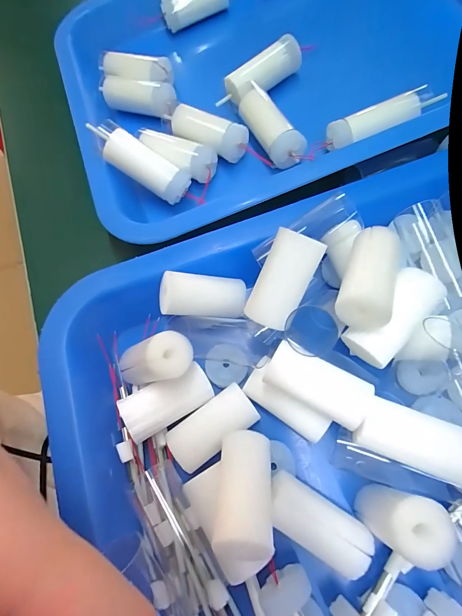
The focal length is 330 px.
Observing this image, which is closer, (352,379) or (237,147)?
(352,379)

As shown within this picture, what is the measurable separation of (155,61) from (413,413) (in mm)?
258

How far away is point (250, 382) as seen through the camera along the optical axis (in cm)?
14.8

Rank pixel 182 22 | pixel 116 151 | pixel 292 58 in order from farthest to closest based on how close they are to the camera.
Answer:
pixel 182 22
pixel 292 58
pixel 116 151

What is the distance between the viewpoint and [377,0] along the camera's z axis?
0.929 feet

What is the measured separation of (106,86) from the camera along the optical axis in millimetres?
231

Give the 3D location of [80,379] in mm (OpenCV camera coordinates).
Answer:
(-74, 35, 159)

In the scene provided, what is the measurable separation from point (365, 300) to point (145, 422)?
0.10 meters

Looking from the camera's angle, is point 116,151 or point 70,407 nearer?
point 70,407

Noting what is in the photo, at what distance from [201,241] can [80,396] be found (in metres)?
0.10

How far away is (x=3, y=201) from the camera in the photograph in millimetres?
1126

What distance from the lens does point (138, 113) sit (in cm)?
23.1

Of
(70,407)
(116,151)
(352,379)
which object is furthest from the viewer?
(116,151)

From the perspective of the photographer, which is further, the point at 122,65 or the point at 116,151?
the point at 122,65

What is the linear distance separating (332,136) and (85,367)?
0.18 m

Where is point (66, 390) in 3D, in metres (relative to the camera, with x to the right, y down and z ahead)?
(-0.079, 0.039, 0.155)

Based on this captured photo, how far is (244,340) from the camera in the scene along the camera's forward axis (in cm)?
15.7

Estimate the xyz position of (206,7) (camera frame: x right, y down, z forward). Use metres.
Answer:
(-0.019, -0.228, 0.247)

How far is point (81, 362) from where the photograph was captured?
0.525 ft

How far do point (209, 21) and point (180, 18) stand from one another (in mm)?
24

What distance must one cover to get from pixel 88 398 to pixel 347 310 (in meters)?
0.13

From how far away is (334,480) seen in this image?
146 mm

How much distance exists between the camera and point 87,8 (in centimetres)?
24.4
